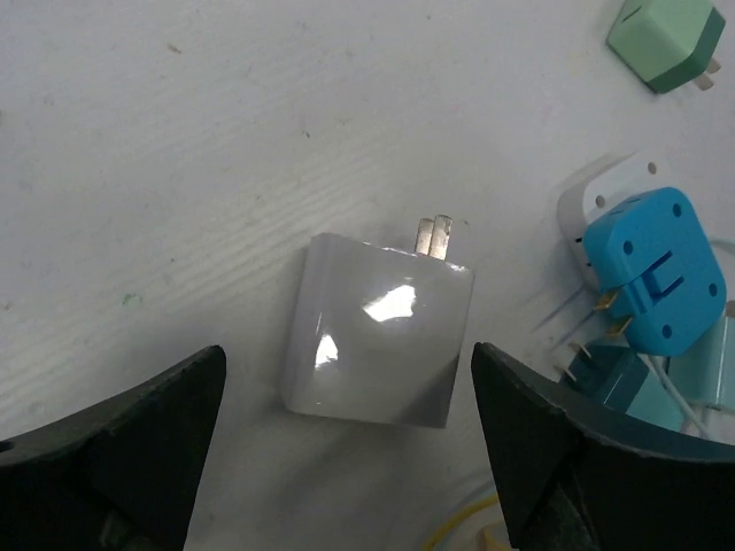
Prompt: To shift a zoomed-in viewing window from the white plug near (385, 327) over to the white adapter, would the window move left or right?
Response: right

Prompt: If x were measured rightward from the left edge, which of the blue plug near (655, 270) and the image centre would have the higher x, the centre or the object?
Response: the object

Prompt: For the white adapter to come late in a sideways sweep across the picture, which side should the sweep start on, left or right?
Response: left

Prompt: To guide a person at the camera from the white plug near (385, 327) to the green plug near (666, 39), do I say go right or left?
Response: right

